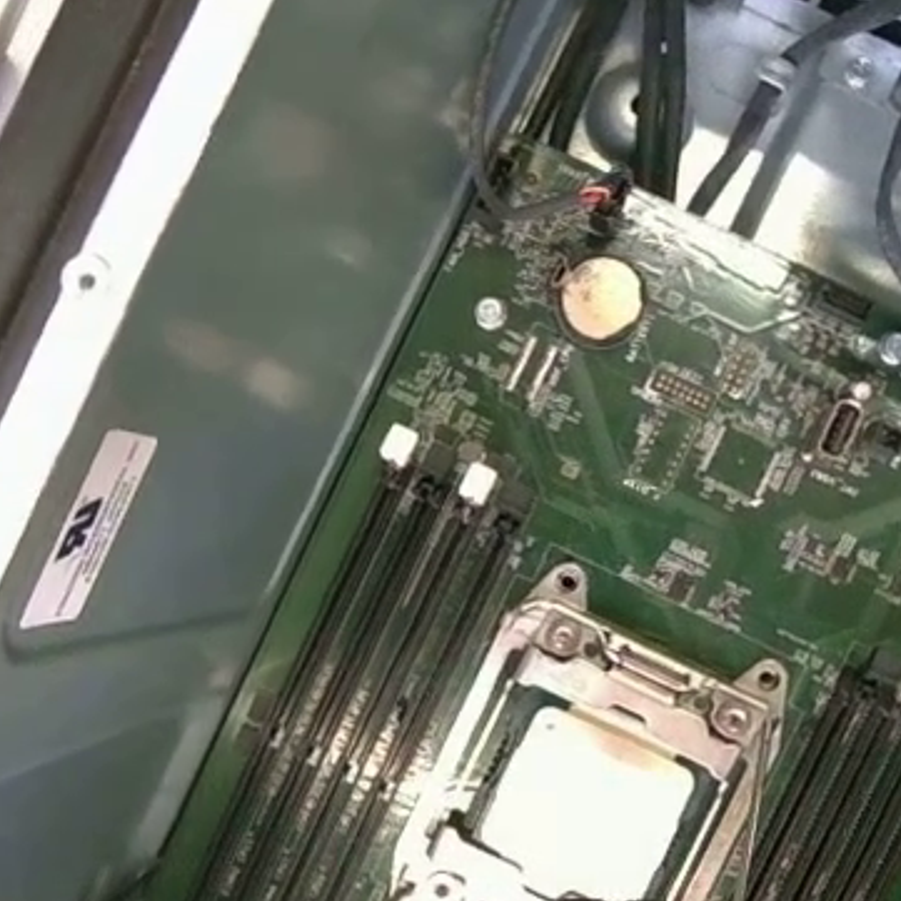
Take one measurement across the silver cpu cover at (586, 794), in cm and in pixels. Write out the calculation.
Real span ≈ 7.5 cm
Edge pixels: (450, 732), (724, 858)
Span in pixels = √((724 − 450)² + (858 − 732)²) = 302 px
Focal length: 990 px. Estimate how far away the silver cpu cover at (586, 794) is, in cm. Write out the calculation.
Distance = focal length × real span / span in pixels = 990 × 7.5 / 302 = 24.6 cm
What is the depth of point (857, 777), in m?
0.244
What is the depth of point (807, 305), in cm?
24.6
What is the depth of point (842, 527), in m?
0.247
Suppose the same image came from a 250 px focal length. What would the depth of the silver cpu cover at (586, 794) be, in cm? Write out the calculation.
Distance = focal length × real span / span in pixels = 250 × 7.5 / 302 = 6.2 cm
